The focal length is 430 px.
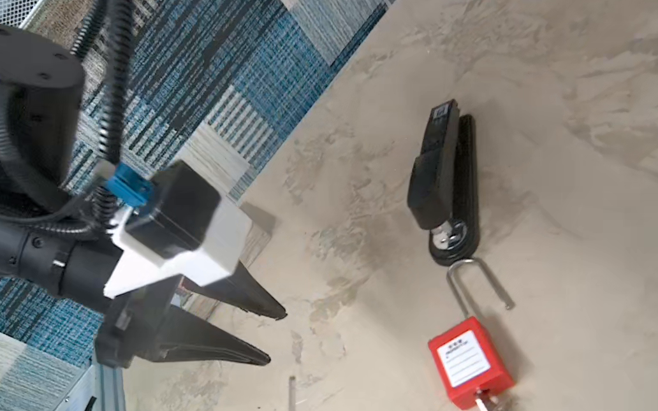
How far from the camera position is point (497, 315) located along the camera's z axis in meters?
0.315

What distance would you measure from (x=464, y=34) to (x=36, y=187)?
1.595 feet

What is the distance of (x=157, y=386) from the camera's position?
21.11 inches

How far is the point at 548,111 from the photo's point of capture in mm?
397

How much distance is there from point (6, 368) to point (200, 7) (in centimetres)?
63.8

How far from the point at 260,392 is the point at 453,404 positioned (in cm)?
20.1

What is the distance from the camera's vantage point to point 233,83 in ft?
2.323

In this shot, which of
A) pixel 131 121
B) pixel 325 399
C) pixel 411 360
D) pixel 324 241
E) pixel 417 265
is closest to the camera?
pixel 411 360

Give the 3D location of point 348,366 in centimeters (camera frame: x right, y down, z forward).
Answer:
(1.6, 13.3, 36.7)

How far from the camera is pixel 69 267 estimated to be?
0.234m

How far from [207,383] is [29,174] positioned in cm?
34.2

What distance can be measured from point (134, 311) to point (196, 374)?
0.305 metres

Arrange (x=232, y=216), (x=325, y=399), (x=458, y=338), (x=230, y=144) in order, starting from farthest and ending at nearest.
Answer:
(x=230, y=144)
(x=325, y=399)
(x=458, y=338)
(x=232, y=216)

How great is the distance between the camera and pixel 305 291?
458 millimetres

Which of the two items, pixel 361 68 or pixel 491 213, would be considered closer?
pixel 491 213

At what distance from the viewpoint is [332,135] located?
2.010ft

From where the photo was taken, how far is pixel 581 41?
16.60 inches

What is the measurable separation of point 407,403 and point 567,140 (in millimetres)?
231

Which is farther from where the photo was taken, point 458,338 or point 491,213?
point 491,213

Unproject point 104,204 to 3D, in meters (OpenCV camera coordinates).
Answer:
(-0.105, 0.000, 0.193)

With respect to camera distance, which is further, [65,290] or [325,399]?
[325,399]

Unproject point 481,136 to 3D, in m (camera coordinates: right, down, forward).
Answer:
(0.140, -0.057, 0.430)

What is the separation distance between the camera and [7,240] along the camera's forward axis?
0.228 metres
